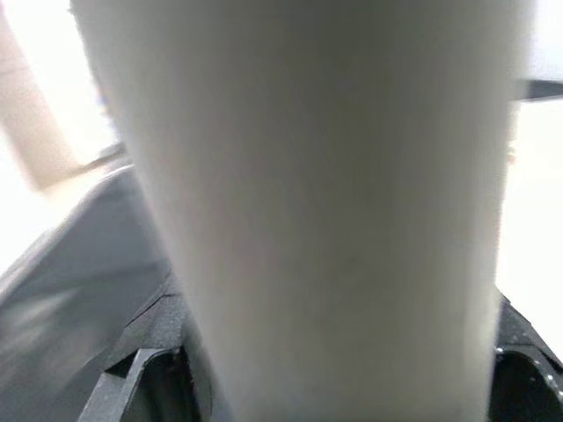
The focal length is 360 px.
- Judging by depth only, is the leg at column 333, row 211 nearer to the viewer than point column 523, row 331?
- Yep.
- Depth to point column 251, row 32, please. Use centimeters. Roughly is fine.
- 4 cm.
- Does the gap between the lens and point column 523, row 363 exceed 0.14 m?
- Nope.
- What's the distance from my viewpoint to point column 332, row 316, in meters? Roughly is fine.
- 0.05 m.
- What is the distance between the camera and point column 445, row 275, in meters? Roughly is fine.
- 0.05 m.
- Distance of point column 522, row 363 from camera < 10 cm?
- Yep.
